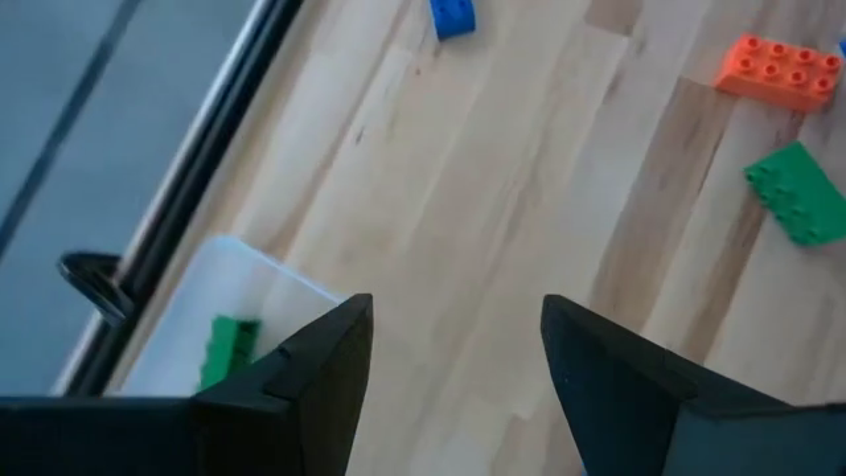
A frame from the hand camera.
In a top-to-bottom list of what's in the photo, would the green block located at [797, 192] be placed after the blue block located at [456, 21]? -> Yes.
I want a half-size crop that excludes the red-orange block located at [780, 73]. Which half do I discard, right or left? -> Right.
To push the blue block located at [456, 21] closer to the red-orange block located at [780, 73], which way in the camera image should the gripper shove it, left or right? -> Right.
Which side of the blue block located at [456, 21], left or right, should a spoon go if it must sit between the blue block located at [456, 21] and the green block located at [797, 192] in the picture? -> Right.
